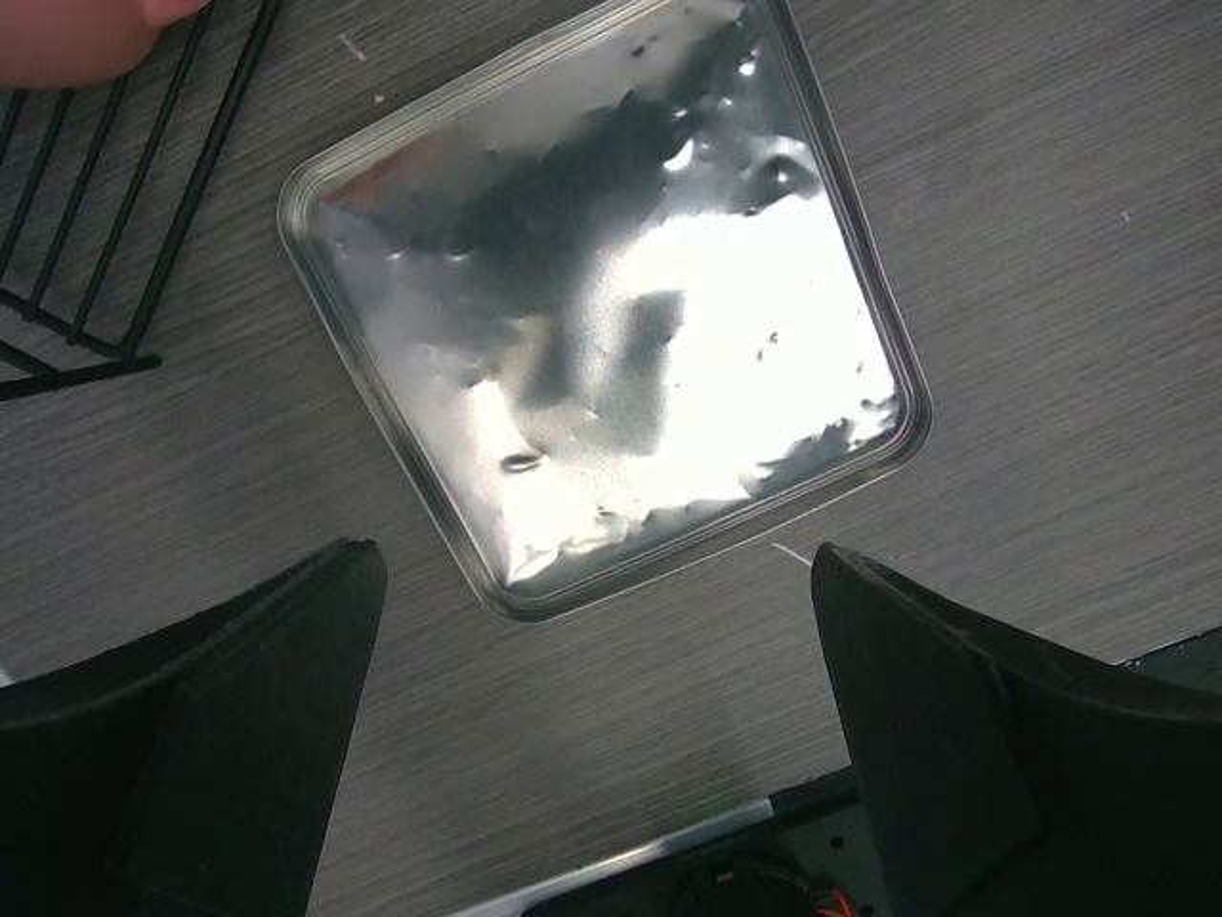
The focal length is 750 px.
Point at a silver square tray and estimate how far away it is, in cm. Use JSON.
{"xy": [592, 276], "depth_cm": 26.8}
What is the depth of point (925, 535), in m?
0.29
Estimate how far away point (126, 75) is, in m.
0.24
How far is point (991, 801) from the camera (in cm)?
8.2
